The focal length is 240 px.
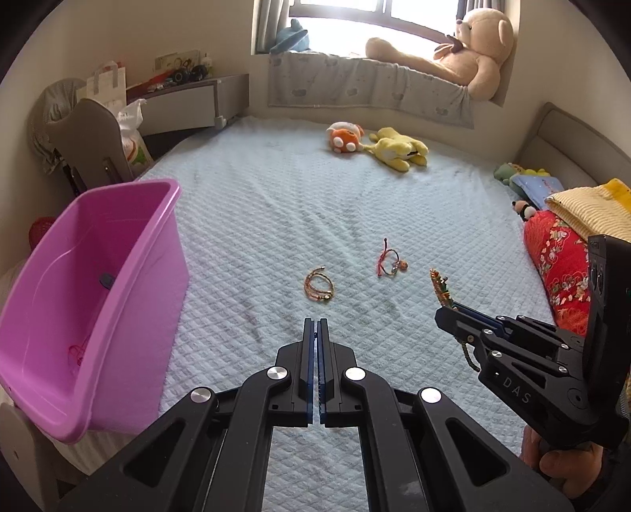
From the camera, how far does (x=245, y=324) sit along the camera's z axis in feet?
1.172

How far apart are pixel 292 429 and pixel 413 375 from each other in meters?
0.194

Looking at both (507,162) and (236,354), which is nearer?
(236,354)

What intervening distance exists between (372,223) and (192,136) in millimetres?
885

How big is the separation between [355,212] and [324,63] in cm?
95.1

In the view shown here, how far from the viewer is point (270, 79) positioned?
1.019m

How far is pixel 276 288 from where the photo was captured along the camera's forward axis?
1.356 ft

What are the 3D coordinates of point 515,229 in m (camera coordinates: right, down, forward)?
(0.726, -0.105, 0.664)

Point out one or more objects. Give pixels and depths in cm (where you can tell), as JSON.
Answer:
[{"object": "grey chair", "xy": [93, 142]}, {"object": "quilted bed", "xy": [256, 221], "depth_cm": 52.9}, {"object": "orange coiled bracelet", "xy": [319, 285]}, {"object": "pink bin", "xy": [117, 276]}, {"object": "red cord bracelet", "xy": [391, 263]}]

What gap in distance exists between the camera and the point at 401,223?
0.580m

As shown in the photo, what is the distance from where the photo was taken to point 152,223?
231mm

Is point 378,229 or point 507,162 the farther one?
point 507,162

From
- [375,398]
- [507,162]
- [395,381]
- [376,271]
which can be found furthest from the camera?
[507,162]

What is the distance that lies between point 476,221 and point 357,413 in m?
0.786

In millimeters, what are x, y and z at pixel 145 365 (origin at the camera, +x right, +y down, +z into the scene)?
(-205, 130, 218)

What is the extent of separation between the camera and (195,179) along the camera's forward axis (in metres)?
0.640

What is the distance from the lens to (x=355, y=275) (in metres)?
0.438

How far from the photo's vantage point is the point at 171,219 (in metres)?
0.291
